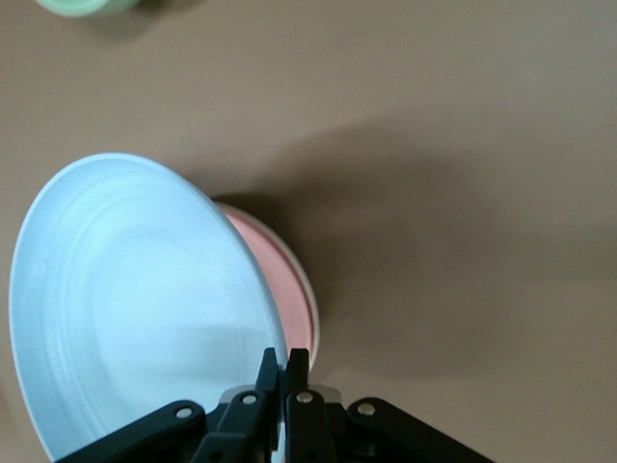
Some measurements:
[INFO] nearer item, the point at (x=190, y=442) vs the point at (x=19, y=258): The point at (x=190, y=442)
[INFO] estimated depth of the point at (x=299, y=403): 0.114 m
[INFO] the point at (x=293, y=36) camera range: 0.261 m
[INFO] farther of the point at (x=37, y=129) and the point at (x=396, y=374): The point at (x=37, y=129)
[INFO] the point at (x=99, y=23) z-depth: 0.306 m
[INFO] real distance the point at (x=19, y=258) to the point at (x=396, y=374): 0.272 m
[INFO] distance between the point at (x=99, y=23) and the point at (x=293, y=36): 0.173 m
